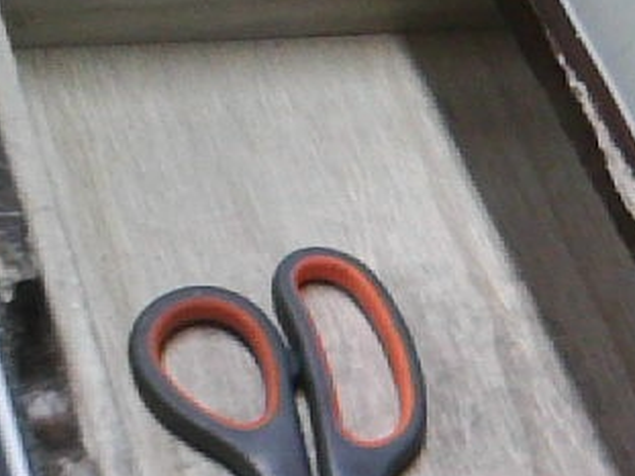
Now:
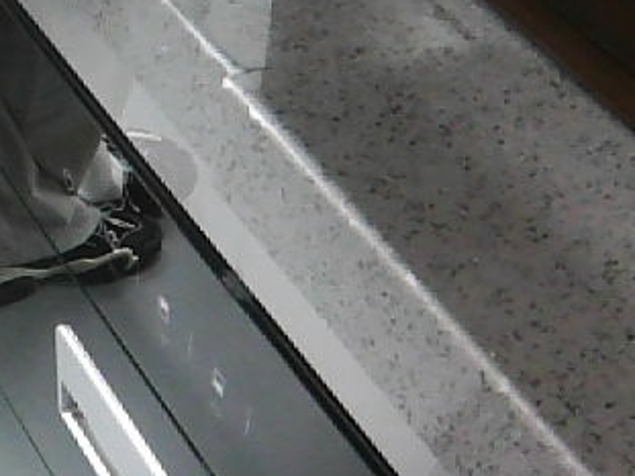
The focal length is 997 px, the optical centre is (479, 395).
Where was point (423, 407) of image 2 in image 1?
out of view
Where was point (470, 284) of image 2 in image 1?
out of view
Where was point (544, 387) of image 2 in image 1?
out of view
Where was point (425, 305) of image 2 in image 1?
out of view
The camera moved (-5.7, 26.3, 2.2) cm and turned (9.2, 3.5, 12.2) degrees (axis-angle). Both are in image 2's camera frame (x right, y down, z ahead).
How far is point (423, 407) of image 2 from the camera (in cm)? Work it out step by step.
Same point in image 1: out of view, so can't triangulate
Depth by eye ≈ 26.2 cm
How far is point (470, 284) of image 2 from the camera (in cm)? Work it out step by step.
Same point in image 1: out of view, so can't triangulate
Depth by eye ≈ 26.1 cm
